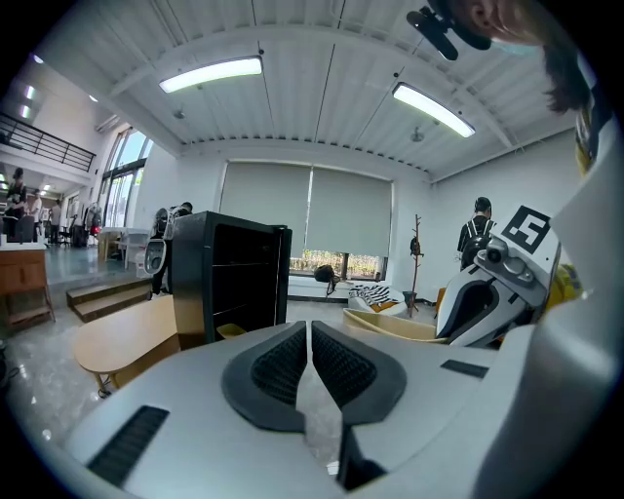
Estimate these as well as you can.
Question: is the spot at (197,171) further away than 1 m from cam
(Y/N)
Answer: Y

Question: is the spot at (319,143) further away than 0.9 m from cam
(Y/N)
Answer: Y

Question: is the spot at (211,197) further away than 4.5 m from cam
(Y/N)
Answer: N

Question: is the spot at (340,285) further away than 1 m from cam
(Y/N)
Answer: Y

